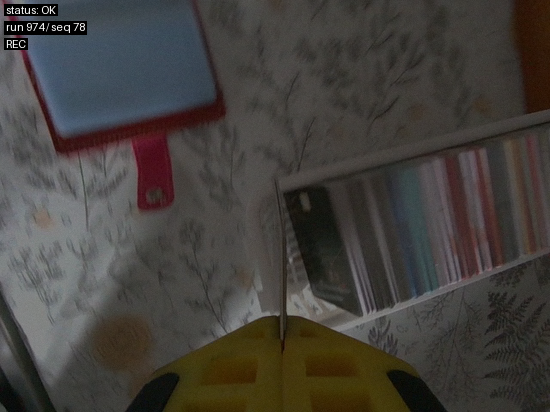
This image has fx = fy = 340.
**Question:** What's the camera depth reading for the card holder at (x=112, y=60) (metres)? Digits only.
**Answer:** 0.195

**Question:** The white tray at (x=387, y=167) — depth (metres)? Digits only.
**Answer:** 0.204

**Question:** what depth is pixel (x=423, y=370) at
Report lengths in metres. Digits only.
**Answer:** 0.289

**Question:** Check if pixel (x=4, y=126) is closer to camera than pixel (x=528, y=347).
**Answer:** Yes.

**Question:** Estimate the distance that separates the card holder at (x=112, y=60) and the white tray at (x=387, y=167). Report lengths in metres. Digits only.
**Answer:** 0.175

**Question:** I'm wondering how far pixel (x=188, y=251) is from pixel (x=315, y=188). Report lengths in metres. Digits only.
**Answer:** 0.099

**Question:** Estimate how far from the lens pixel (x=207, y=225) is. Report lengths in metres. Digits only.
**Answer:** 0.230

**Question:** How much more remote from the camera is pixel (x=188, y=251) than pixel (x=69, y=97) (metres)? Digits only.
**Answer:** 0.037

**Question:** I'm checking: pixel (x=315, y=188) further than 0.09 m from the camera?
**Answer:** Yes.

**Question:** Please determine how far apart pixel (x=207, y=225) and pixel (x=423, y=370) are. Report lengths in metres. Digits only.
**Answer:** 0.225

